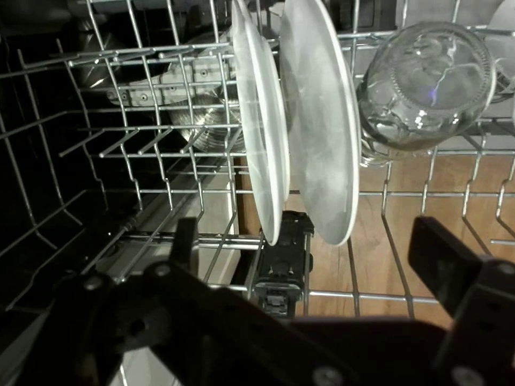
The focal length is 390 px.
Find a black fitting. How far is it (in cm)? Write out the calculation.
Location: (283, 273)
Endpoints: (257, 255), (310, 270)
Size in the image = sqrt((310 - 257)**2 + (270 - 255)**2) = 55 px
Actual size ~ 5.4 cm
Depth = focal length * actual size / size in the image = 390 * 5.4 / 55 = 38.3 cm
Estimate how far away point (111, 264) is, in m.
0.426
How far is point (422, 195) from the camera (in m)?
0.414
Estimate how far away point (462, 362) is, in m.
0.072
